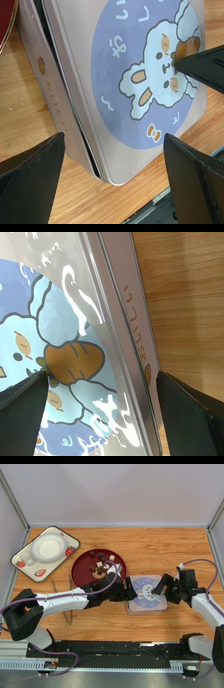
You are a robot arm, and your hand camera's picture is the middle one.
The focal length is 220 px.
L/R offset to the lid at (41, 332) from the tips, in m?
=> left: 0.037
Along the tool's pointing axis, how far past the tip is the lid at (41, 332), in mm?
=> 14
